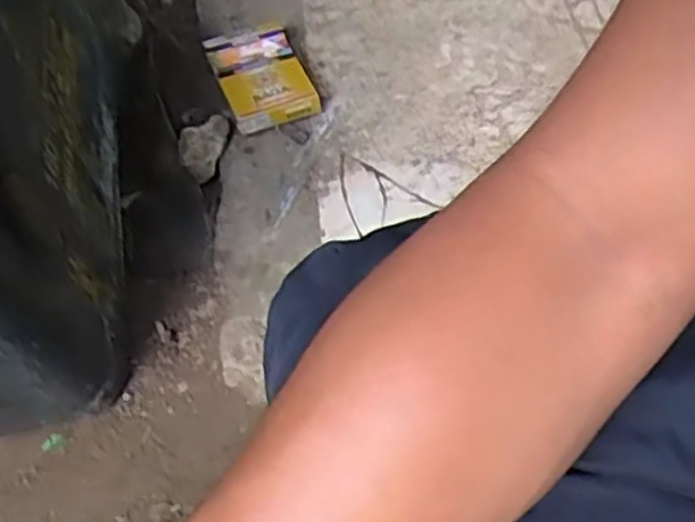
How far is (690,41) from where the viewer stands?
0.212 meters

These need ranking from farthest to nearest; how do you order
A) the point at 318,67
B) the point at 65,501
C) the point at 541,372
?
the point at 318,67
the point at 65,501
the point at 541,372

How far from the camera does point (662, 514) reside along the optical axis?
0.950 feet

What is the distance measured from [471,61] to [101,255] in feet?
1.097

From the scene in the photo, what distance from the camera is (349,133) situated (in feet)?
2.111

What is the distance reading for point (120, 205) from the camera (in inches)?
25.12

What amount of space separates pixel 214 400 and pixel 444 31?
1.216 feet

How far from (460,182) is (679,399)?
329 mm

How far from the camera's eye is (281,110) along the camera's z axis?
0.629 metres

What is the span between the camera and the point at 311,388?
256 mm

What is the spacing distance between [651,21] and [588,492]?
168mm

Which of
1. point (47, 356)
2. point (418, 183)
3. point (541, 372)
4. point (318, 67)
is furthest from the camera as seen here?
point (318, 67)

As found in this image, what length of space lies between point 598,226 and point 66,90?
433mm

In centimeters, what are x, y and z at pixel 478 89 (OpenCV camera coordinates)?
(10.7, -13.9, 65.2)

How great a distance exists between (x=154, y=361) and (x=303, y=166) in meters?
0.184

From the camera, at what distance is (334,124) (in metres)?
0.648

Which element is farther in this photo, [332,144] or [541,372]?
[332,144]

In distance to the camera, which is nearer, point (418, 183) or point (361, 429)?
point (361, 429)

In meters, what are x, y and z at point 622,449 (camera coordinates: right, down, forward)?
(0.103, 0.071, 0.291)

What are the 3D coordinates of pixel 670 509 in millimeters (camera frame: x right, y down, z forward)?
(121, 93, 289)

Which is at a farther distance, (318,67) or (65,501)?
(318,67)

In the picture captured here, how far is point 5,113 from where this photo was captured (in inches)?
17.44

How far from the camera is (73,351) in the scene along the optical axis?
1.644 feet
